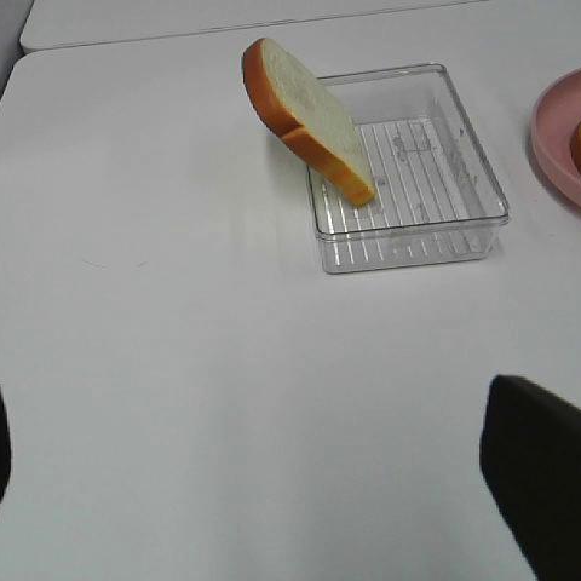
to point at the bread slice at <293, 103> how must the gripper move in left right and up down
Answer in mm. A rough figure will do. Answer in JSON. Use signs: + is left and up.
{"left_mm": -40, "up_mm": 27}
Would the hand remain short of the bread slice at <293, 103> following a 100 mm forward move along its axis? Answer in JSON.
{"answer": true}
